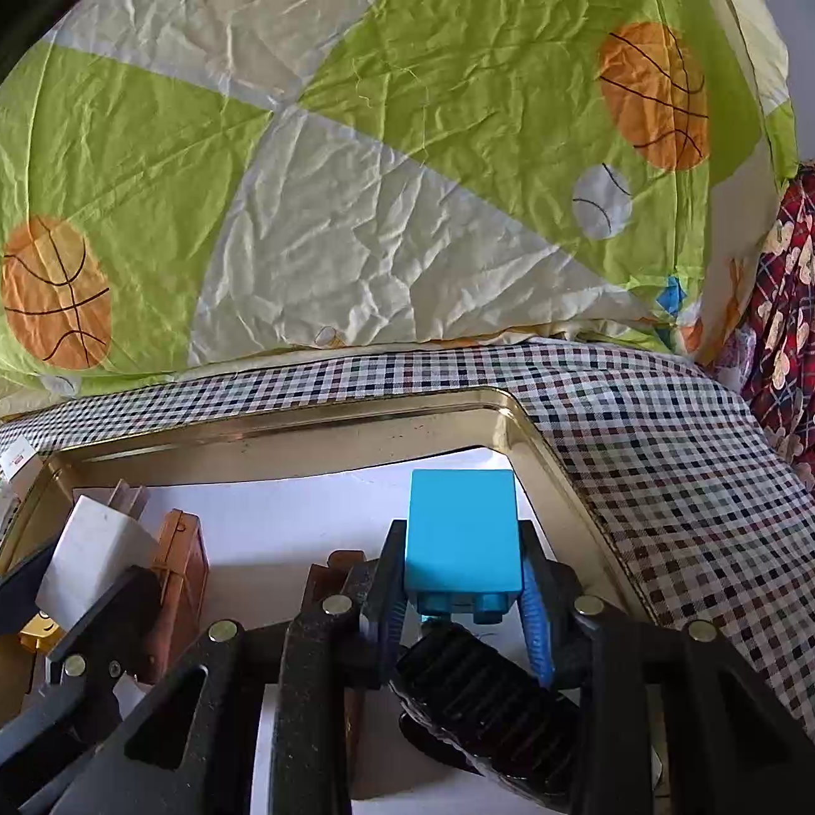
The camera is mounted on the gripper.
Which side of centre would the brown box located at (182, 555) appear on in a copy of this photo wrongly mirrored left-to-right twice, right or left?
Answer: left
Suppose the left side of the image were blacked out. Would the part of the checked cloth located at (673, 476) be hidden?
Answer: no
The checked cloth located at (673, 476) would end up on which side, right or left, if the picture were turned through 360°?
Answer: right
